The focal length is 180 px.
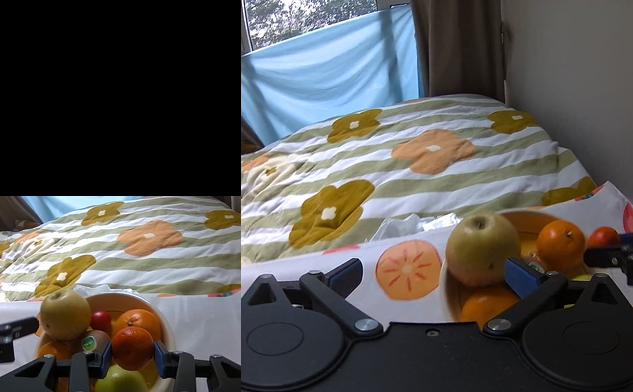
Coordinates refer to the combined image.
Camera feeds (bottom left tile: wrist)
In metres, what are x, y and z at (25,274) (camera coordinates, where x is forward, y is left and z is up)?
(0.881, 0.524, 0.111)

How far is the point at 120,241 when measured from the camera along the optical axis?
2.552ft

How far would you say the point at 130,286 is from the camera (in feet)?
1.922

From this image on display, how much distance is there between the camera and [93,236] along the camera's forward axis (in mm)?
883

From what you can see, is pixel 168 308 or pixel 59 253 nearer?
pixel 168 308

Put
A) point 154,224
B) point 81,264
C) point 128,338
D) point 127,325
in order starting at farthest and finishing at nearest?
point 154,224
point 81,264
point 127,325
point 128,338

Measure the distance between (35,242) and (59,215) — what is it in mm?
633

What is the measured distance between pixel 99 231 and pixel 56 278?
347 mm

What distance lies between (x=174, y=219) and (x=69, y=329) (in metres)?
0.790

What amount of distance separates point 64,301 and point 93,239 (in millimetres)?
705

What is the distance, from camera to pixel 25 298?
2.387 feet

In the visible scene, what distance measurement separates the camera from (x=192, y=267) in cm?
56.2

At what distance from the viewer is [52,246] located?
97.3cm

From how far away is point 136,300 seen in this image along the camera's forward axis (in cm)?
25.6

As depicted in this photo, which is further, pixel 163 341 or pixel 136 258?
pixel 136 258

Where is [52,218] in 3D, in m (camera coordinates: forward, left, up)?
(1.559, 0.674, 0.743)

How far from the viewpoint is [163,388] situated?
16.8 centimetres
